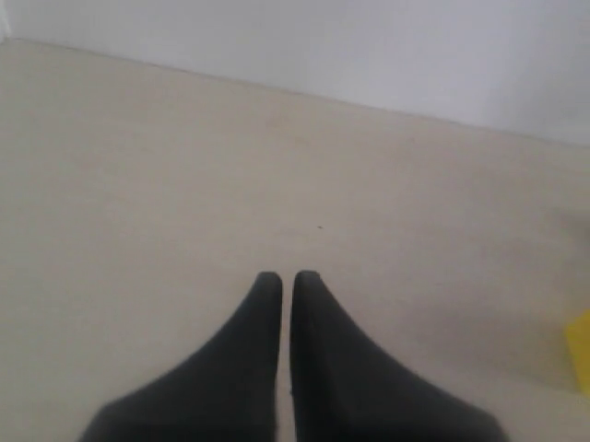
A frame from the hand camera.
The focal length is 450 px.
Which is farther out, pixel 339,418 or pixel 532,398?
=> pixel 532,398
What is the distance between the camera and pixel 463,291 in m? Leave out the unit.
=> 0.438
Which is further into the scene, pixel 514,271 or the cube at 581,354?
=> pixel 514,271
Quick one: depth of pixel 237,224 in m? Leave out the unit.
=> 0.458
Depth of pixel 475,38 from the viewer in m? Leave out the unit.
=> 0.511
